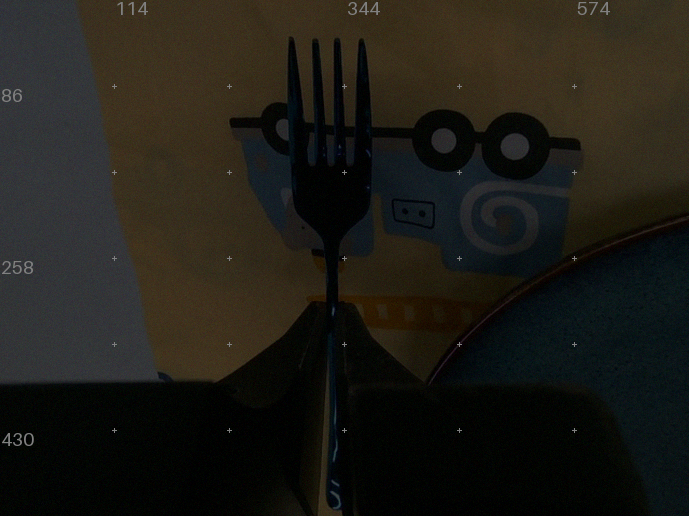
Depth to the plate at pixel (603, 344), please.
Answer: 0.122 m
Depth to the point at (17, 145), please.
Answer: 0.202 m
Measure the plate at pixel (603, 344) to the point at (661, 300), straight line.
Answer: 0.020 m
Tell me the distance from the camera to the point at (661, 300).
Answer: 0.110 m
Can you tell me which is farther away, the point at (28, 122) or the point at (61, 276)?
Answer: the point at (61, 276)
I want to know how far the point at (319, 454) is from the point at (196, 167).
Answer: 0.117 m
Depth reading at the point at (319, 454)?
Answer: 0.117 m
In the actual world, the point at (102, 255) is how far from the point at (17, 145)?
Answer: 0.065 m
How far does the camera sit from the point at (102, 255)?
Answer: 0.208 m
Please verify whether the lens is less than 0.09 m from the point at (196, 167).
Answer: no
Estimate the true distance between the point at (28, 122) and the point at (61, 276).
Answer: 0.081 m
